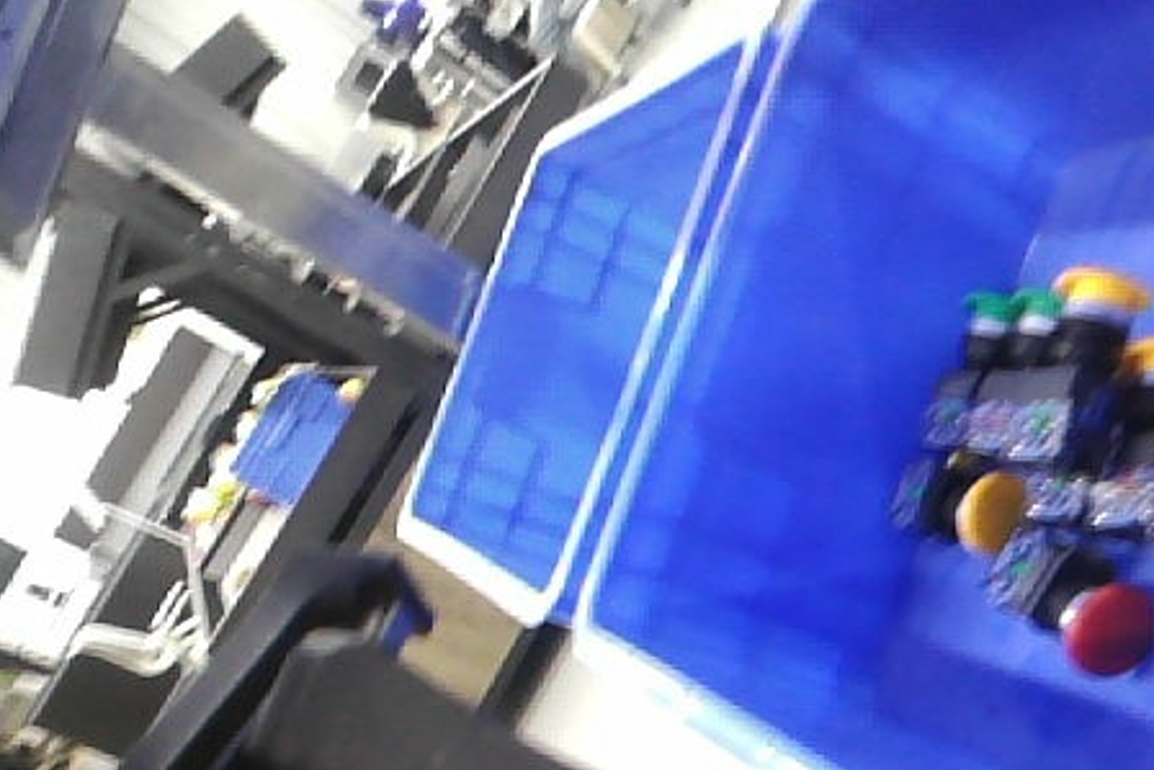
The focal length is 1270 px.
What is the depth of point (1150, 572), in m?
0.508
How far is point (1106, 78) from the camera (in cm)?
55.6
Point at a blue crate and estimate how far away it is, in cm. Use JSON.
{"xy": [508, 503], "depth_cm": 97.1}
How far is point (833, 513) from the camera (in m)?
0.619
